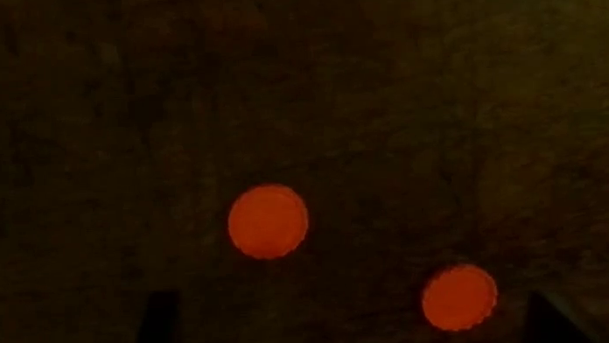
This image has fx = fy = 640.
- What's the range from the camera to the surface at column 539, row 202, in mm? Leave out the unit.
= 272
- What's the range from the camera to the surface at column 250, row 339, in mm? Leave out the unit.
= 279
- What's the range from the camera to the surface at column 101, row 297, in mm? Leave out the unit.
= 260
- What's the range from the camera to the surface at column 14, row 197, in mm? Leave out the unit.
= 239
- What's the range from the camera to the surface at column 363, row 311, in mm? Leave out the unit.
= 281
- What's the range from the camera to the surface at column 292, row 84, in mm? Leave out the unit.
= 239
